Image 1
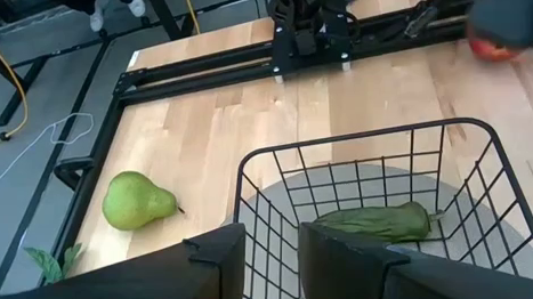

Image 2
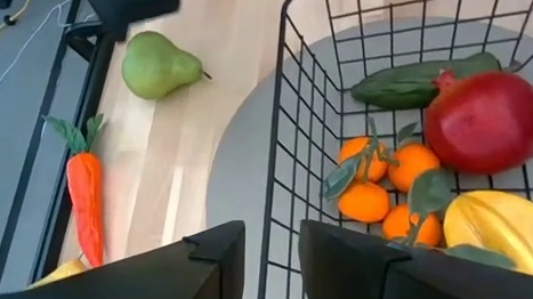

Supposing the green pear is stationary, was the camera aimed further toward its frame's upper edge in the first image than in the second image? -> yes
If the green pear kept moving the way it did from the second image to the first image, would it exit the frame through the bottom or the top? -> the bottom
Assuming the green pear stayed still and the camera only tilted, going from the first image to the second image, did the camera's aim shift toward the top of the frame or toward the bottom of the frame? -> toward the bottom of the frame
